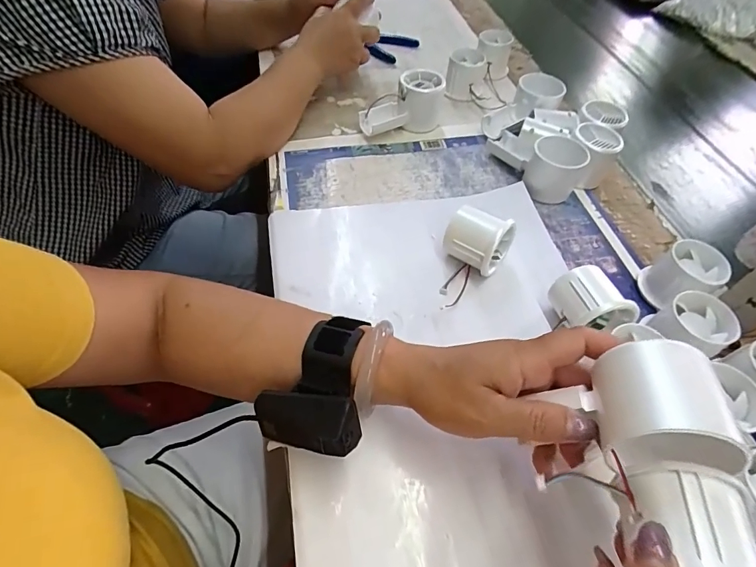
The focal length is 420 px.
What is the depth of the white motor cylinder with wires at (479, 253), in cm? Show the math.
Opposite edges: (477, 208), (445, 308)
Physical span ≈ 9.9 cm
Apparent span = √((477 − 445)² + (308 − 208)²) = 105 px
Distance from the camera = focal length × physical span ÷ apparent span = 420 × 9.9 ÷ 105 = 39.6 cm
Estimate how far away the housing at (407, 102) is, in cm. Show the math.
Opposite edges: (359, 111), (439, 111)
Physical span ≈ 10.2 cm
Apparent span = 439 − 359 = 80 px
Distance from the camera = focal length × physical span ÷ apparent span = 420 × 10.2 ÷ 80 = 53.5 cm
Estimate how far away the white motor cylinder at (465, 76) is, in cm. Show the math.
Opposite edges: (466, 48), (466, 101)
Physical span ≈ 7.7 cm
Apparent span = 101 − 48 = 53 px
Distance from the camera = focal length × physical span ÷ apparent span = 420 × 7.7 ÷ 53 = 61.0 cm
